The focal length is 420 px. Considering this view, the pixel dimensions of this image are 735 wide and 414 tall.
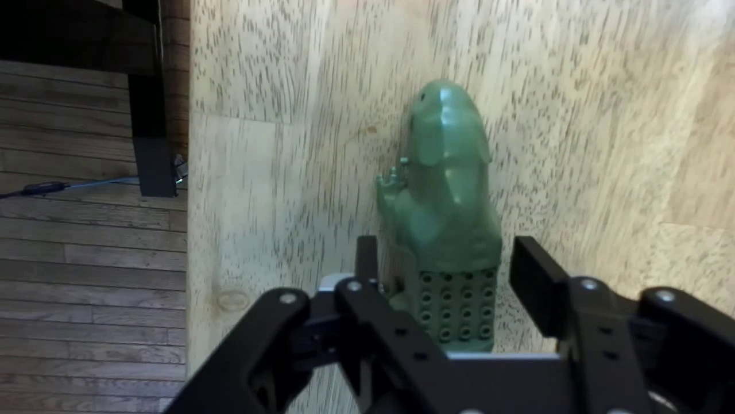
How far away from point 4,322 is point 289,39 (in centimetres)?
135.3

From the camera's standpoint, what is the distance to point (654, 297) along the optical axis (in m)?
0.116

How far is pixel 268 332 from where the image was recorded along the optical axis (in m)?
0.102

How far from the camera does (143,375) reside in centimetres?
120.2

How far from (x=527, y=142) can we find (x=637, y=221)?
7.9 centimetres

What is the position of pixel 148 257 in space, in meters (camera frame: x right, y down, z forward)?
(-0.576, 0.124, 1.094)

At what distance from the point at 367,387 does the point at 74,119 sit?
1119mm

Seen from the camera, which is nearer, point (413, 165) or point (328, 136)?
point (413, 165)

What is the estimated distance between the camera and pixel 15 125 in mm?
949

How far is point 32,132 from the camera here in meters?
0.958

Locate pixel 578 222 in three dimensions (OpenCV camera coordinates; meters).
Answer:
(0.106, 0.006, 0.214)

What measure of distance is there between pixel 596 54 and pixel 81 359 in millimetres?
1409

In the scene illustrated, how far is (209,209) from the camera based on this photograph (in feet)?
0.622

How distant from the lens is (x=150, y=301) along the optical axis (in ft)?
3.716

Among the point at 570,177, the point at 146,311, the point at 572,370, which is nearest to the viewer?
the point at 572,370

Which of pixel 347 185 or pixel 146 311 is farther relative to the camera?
pixel 146 311

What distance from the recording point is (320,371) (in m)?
0.220
